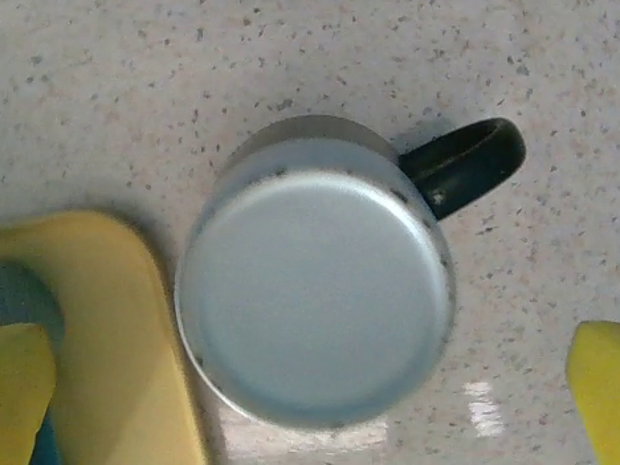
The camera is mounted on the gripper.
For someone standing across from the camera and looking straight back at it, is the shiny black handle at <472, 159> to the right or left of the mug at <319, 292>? Left
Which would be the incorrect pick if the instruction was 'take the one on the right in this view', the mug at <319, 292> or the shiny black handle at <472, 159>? The mug
